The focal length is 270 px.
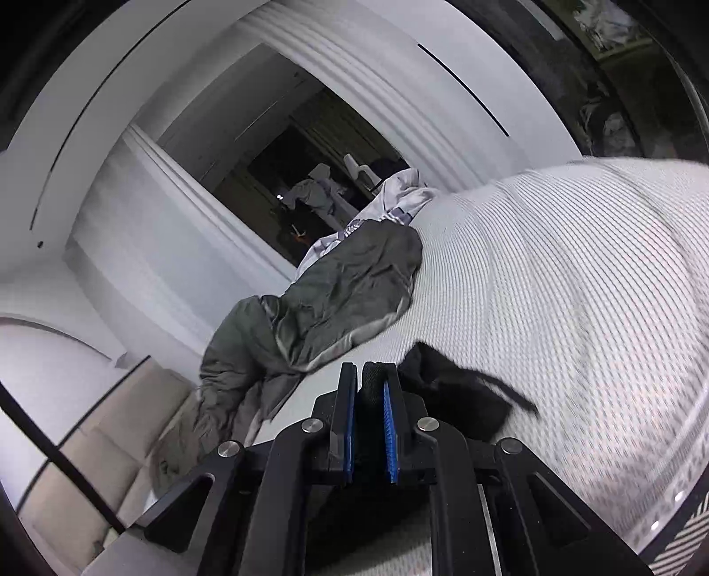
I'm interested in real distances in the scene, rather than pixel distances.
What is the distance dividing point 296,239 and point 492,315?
124.23 inches

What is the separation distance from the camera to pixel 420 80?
1.412 meters

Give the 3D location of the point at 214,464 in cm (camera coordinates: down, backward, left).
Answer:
(4.5, -5.8, 4.2)

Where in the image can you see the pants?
(457, 395)

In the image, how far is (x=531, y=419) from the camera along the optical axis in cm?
19.8

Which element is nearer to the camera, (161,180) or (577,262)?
(577,262)

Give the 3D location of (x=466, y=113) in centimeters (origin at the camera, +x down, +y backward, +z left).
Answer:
(-128.2, -141.7, -68.5)

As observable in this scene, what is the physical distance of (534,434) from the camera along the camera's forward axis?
18.5 cm

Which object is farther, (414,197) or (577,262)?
(414,197)

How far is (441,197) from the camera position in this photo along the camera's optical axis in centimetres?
101.7

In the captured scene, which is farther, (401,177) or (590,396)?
(401,177)

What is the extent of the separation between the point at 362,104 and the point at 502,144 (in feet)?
3.393

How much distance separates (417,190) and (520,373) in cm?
124.6

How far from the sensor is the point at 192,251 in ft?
5.802

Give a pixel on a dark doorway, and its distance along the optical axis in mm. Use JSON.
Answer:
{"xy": [301, 177], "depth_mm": 3699}

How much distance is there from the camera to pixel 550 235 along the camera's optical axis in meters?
0.319

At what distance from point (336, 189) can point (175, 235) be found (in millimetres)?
2387

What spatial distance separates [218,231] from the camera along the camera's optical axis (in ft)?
5.484

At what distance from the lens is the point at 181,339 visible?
1949mm
